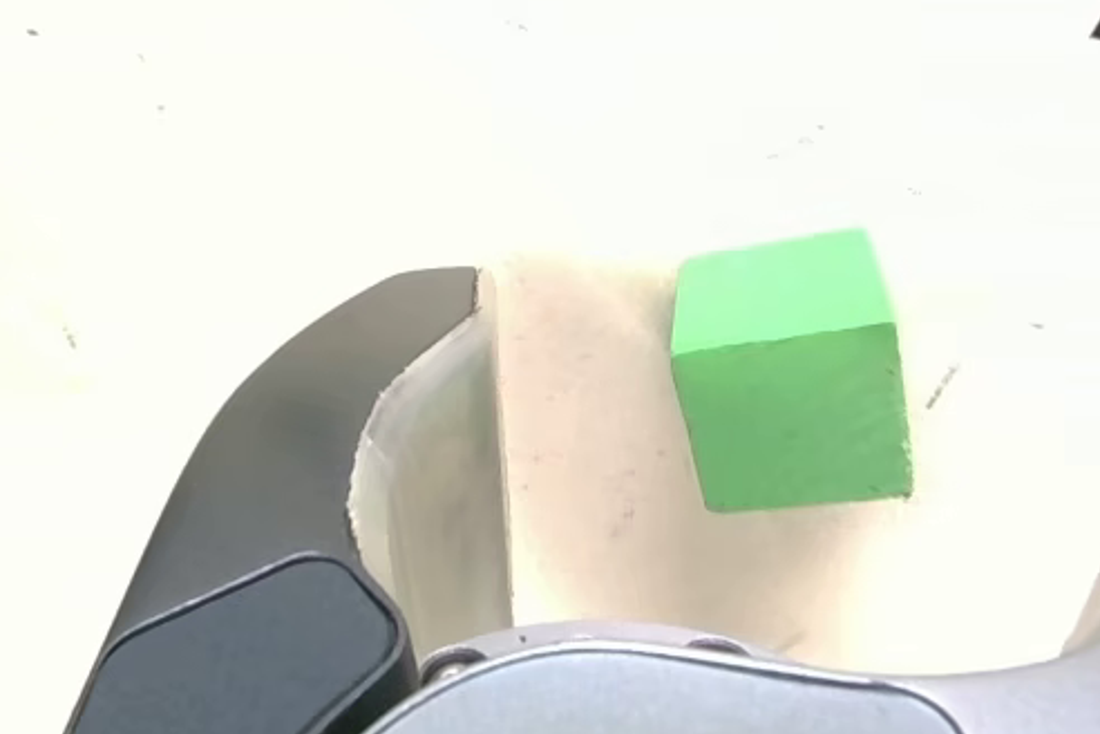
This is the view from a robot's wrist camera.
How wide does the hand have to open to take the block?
3.9 cm
